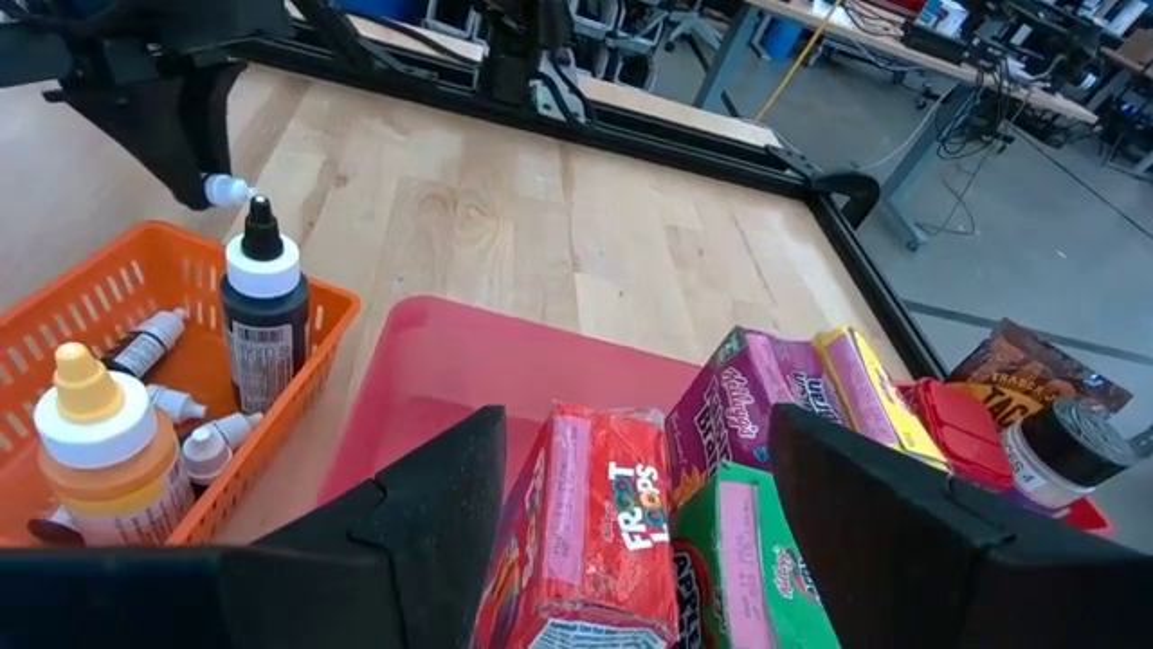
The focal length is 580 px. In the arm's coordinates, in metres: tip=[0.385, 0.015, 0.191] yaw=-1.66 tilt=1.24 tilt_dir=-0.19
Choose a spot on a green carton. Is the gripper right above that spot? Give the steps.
Green carton: pixel (748, 552)
Where the gripper would land: (545, 594)
Offset right in the picture ~ 0.064 m
Offset up in the picture ~ 0.022 m
Picture right, in the arm's axes = (cos(yaw), sin(yaw)) = (cos(-1.66), sin(-1.66)) = (-0.089, -0.996)
Picture up, in the arm's axes = (-sin(yaw), cos(yaw)) = (0.996, -0.089)
Move = offset right * picture right + offset up * picture up = 0.064 * (-0.089, -0.996) + 0.022 * (0.996, -0.089) = (0.016, -0.066) m
New position = tip + move = (0.385, 0.015) + (0.016, -0.066) = (0.401, -0.051) m
Distance to move = sqrt(0.016**2 + (-0.066)**2) = 0.068 m
Lined up (within 0.02 m)? 0.068 >= 0.02, so no
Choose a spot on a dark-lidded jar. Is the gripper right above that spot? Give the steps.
Dark-lidded jar: pixel (1063, 449)
Where the gripper would land: (545, 594)
Offset right in the picture ~ 0.280 m
Offset up in the picture ~ 0.118 m
Picture right, in the arm's axes = (cos(yaw), sin(yaw)) = (cos(-1.66), sin(-1.66)) = (-0.089, -0.996)
Picture up, in the arm's axes = (-sin(yaw), cos(yaw)) = (0.996, -0.089)
Move = offset right * picture right + offset up * picture up = 0.280 * (-0.089, -0.996) + 0.118 * (0.996, -0.089) = (0.093, -0.289) m
New position = tip + move = (0.385, 0.015) + (0.093, -0.289) = (0.478, -0.274) m
Distance to move = sqrt(0.093**2 + (-0.289)**2) = 0.304 m
Lined up (within 0.02 m)? 0.304 >= 0.02, so no
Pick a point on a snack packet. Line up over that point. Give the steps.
Snack packet: pixel (1018, 368)
Where the gripper would land: (545, 594)
Offset right in the picture ~ 0.289 m
Offset up in the picture ~ 0.179 m
Picture right, in the arm's axes = (cos(yaw), sin(yaw)) = (cos(-1.66), sin(-1.66)) = (-0.089, -0.996)
Picture up, in the arm's axes = (-sin(yaw), cos(yaw)) = (0.996, -0.089)
Move = offset right * picture right + offset up * picture up = 0.289 * (-0.089, -0.996) + 0.179 * (0.996, -0.089) = (0.153, -0.304) m
New position = tip + move = (0.385, 0.015) + (0.153, -0.304) = (0.538, -0.289) m
Distance to move = sqrt(0.153**2 + (-0.304)**2) = 0.340 m
Lined up before moving (within 0.02 m)? 0.340 >= 0.02, so no
